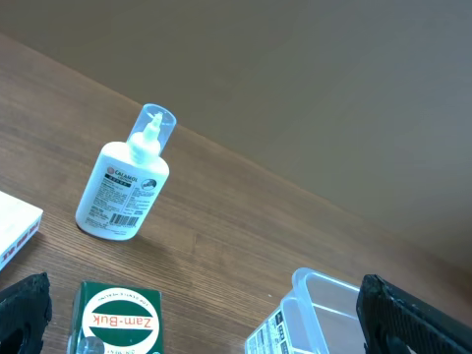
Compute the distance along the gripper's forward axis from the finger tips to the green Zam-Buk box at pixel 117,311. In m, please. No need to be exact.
0.10 m
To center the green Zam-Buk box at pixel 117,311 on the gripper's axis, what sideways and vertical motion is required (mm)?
left: 66 mm, down: 120 mm
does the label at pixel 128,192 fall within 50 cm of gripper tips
yes
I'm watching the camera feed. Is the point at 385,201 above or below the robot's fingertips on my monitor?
above
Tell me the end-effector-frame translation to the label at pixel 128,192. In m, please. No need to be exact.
left: 0.07 m, down: 0.06 m, forward: 0.18 m
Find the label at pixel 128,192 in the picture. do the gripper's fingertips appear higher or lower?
lower
